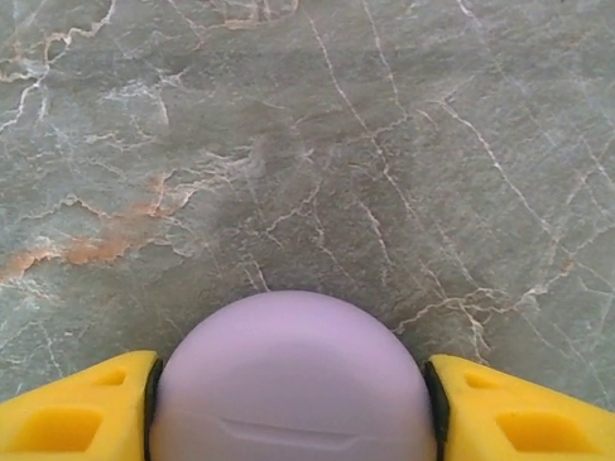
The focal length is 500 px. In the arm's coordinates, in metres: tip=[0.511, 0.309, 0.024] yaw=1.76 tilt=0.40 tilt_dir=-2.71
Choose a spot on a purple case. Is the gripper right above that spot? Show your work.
Purple case: at (292, 441)
Going straight down, the gripper lands at: (301, 381)
Offset right in the picture ≈ 0.000 m
Offset up in the picture ≈ -0.003 m
Picture right, in the arm's axes = (cos(yaw), sin(yaw)) = (cos(1.76), sin(1.76)) = (-0.188, 0.982)
Picture up, in the arm's axes = (-sin(yaw), cos(yaw)) = (-0.982, -0.188)
Move = offset right * picture right + offset up * picture up = 0.000 * (-0.188, 0.982) + (-0.003) * (-0.982, -0.188) = (0.003, 0.001) m
Target = tip + move = (0.511, 0.309) + (0.003, 0.001) = (0.514, 0.310) m
Distance to move = sqrt(0.003^2 + 0.001^2) = 0.003 m
Lined up (within 0.02 m)? 0.003 < 0.02, so yes
